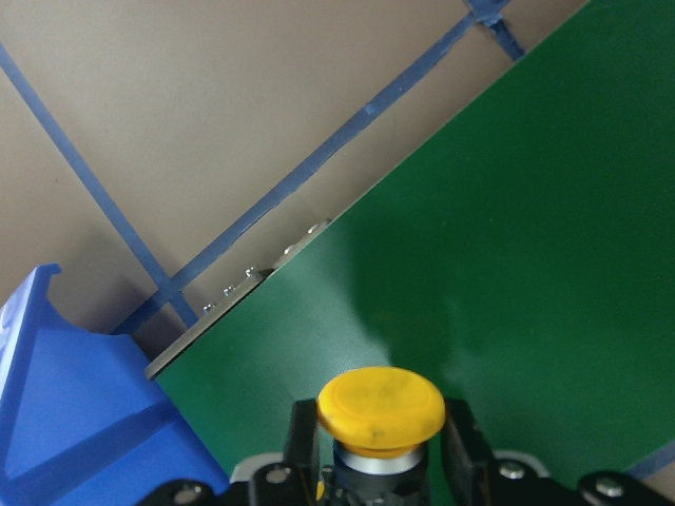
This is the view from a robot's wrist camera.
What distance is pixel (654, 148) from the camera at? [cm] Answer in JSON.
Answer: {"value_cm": 18.1}
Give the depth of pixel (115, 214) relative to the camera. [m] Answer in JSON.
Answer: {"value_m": 0.313}
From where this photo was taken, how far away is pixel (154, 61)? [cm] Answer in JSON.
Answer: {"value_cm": 30.2}
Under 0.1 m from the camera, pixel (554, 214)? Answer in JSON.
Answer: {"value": false}
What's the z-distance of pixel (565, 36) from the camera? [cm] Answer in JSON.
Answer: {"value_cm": 18.6}
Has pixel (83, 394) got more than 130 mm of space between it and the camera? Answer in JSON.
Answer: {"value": true}
